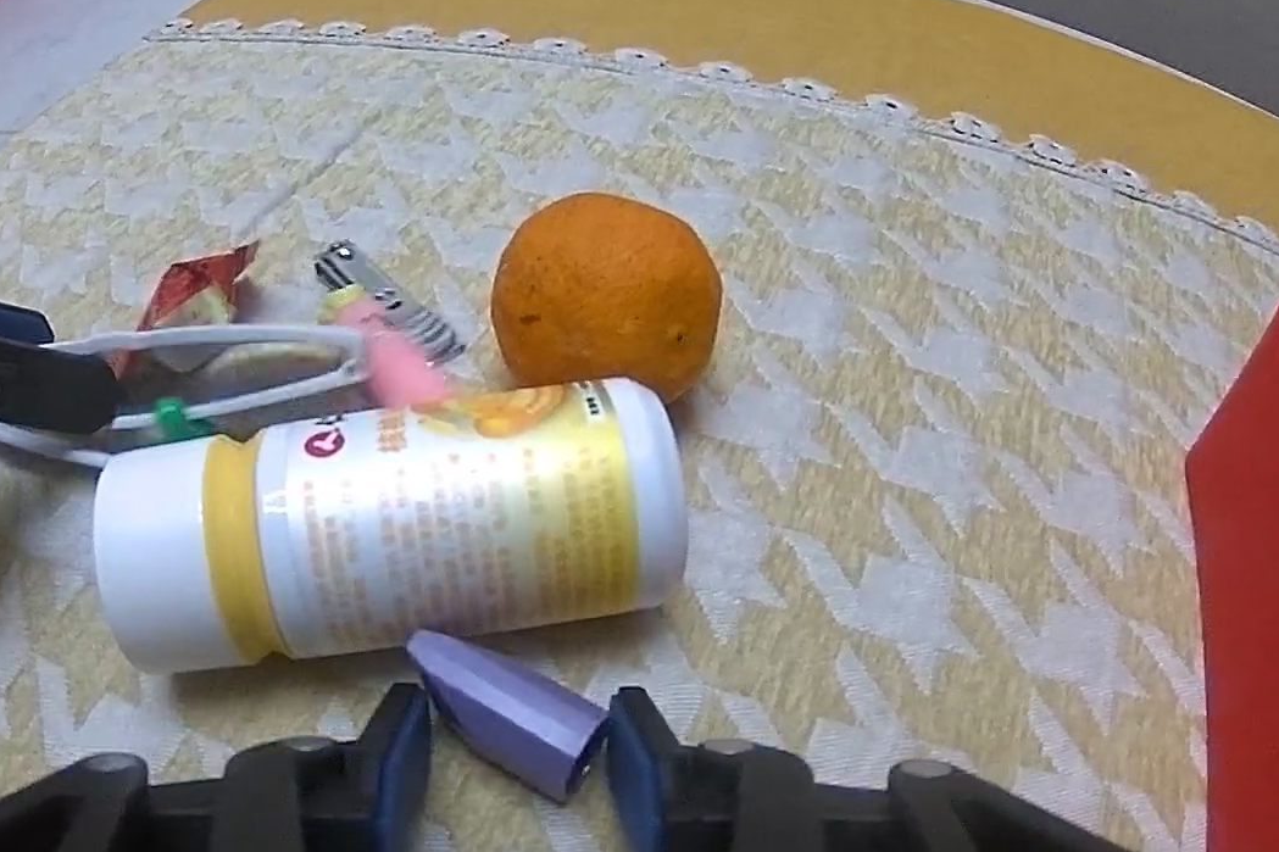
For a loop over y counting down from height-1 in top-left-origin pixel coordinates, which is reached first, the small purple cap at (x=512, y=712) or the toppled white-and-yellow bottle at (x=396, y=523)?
The small purple cap.

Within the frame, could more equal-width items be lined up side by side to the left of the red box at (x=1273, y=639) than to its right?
Yes.

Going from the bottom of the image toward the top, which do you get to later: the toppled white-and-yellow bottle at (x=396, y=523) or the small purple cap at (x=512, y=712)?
The toppled white-and-yellow bottle.

